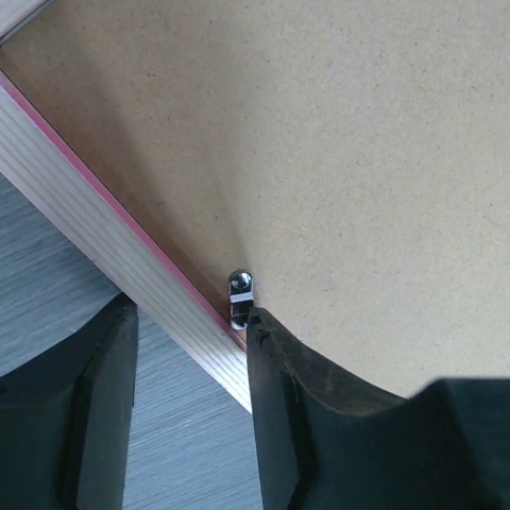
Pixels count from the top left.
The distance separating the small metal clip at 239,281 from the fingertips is 20 mm.
